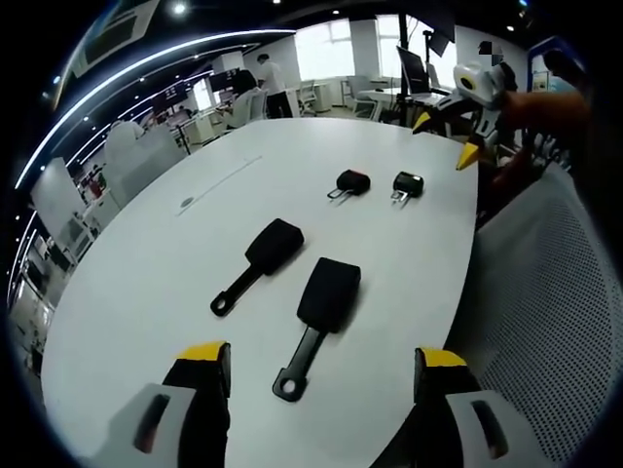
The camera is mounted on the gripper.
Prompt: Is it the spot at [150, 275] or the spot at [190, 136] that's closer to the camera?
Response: spot at [150, 275]

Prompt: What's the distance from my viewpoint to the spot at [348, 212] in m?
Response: 0.323

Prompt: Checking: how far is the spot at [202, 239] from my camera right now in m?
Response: 0.329

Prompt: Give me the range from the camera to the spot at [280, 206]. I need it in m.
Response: 0.356

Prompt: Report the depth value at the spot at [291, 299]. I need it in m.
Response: 0.236

